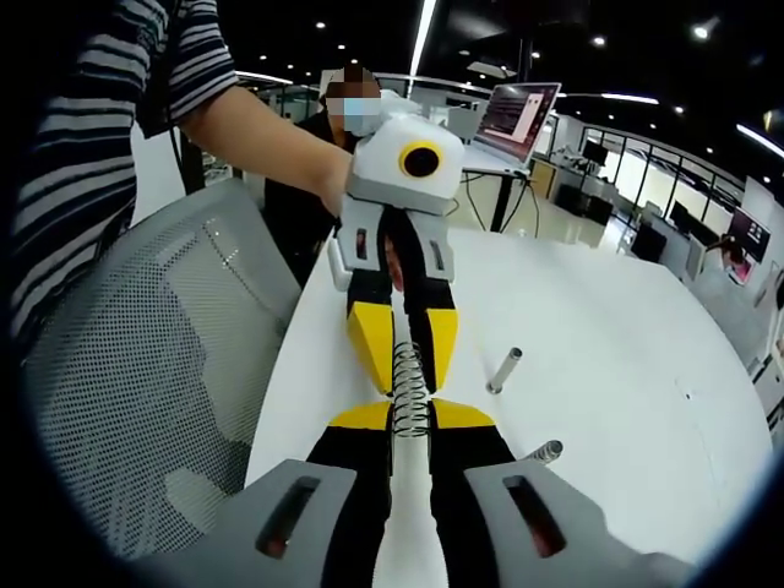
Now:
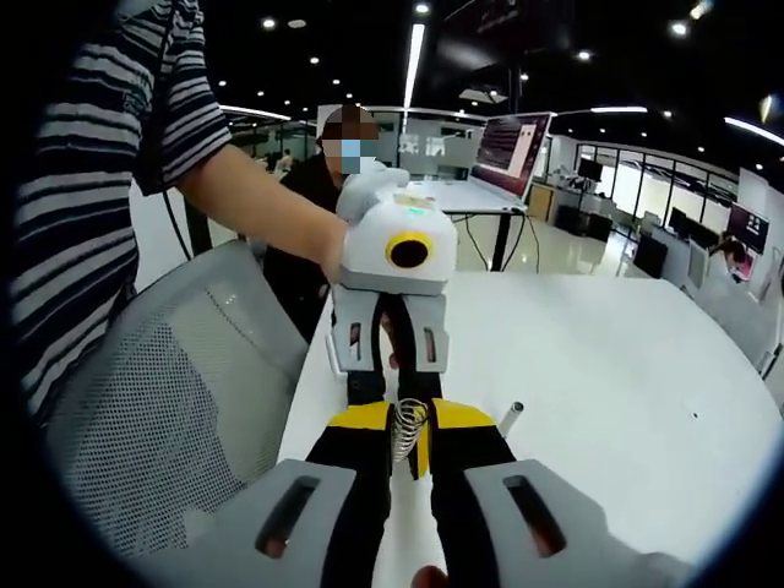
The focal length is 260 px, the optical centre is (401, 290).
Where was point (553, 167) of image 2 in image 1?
[557, 146]
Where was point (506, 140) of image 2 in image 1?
[512, 107]
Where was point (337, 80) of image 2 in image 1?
[342, 45]
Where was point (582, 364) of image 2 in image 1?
[579, 329]
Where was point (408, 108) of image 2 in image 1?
[414, 76]
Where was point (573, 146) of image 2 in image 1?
[580, 128]
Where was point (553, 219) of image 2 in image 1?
[553, 197]
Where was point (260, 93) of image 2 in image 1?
[262, 57]
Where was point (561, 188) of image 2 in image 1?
[564, 167]
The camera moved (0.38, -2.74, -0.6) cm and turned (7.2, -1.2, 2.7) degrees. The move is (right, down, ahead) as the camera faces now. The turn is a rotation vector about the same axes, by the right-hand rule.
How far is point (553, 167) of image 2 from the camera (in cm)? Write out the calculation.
Same point in image 1: (557, 146)
Lens distortion: too large to triangulate
Estimated depth ≈ 462.5 cm
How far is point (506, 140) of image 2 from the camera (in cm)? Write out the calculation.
Same point in image 1: (512, 107)
Lens distortion: too large to triangulate
Estimated depth ≈ 59.2 cm
